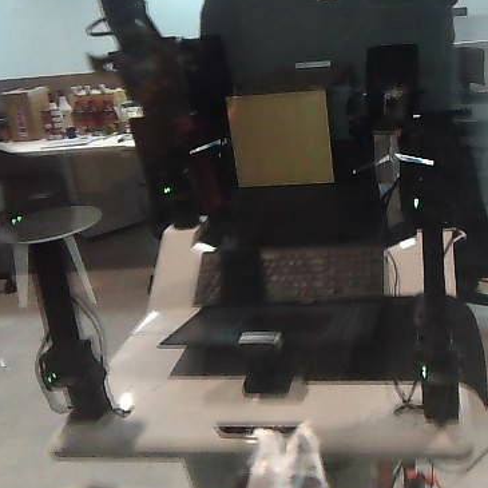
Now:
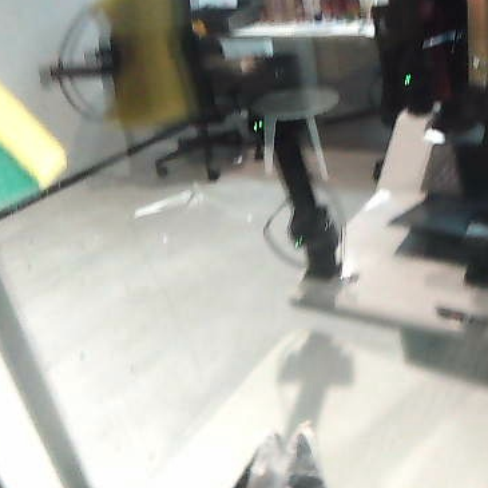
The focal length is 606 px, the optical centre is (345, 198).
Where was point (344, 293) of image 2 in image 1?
[117, 431]
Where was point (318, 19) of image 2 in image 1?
[71, 134]
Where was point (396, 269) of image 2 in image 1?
[173, 392]
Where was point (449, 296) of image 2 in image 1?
[230, 410]
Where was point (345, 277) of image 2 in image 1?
[117, 412]
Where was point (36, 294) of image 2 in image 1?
out of view
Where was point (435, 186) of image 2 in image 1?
[208, 297]
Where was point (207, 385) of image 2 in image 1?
out of view
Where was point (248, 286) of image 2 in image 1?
[5, 443]
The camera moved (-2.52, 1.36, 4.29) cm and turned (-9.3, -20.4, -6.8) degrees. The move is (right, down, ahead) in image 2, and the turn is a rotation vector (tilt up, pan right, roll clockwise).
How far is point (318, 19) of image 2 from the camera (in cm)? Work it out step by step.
Same point in image 1: (71, 134)
Lens distortion: small
Without the rotation = (71, 134) rotated by (9.3, 20.4, 6.8) degrees = (313, 23)
Parallax in x = 313 - 318 = -5 px, too small to triangulate
Estimated depth ≈ 395.1 cm
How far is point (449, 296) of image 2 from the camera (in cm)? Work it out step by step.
Same point in image 1: (230, 410)
Lens distortion: small
Without the rotation = (230, 410) rotated by (9.3, 20.4, 6.8) degrees = (431, 301)
Parallax in x = 431 - 449 = -18 px
Pixels from centre = 431 - 345 = 86 px
Depth = (focal length * move right - pixels from centre * move ahead) / parallax = (606 * (-2.52) - 86 * 4.29) / (-18) = (-1527.12 - 368.94) / (-18) = -1896.06 / (-18) = 105.3 cm
